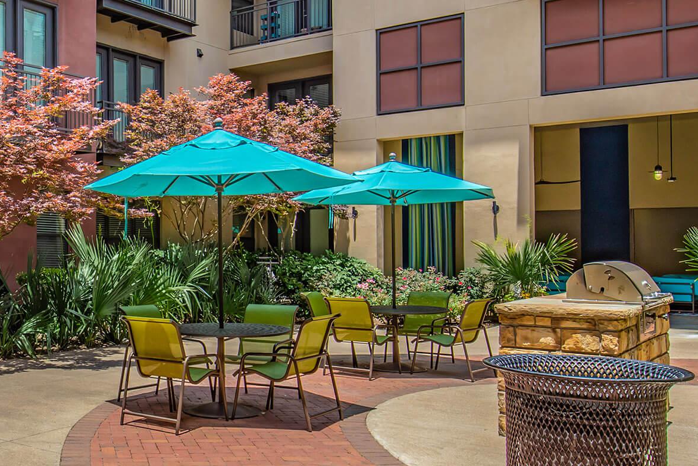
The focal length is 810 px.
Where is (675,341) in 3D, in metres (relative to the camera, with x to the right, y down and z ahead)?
(4.94, 1.61, 13.52)

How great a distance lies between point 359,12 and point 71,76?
23.2ft

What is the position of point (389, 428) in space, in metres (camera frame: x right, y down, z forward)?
(0.31, 1.64, 7.18)

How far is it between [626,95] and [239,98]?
8.29m

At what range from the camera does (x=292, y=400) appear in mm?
8303

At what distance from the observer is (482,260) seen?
54.6ft

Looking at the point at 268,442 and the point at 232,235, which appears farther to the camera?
the point at 232,235

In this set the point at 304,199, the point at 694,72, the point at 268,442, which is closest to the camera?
the point at 268,442

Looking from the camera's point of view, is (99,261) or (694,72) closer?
(99,261)

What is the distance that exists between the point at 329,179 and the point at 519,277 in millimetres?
8754

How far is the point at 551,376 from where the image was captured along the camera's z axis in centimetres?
405

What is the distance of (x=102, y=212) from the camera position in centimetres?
1659

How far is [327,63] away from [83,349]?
1154cm

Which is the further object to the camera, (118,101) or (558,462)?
(118,101)

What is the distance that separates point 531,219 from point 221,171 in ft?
36.9

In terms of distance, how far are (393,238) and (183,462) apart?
16.0ft

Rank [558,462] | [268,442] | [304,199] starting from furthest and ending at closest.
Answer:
[304,199]
[268,442]
[558,462]

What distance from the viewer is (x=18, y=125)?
1068 centimetres

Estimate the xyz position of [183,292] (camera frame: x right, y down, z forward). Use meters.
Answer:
(-2.60, 0.92, 12.55)

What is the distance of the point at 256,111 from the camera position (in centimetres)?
1705

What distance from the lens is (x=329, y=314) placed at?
29.4ft

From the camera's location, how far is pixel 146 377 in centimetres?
854

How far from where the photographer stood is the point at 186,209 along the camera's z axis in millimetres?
17202
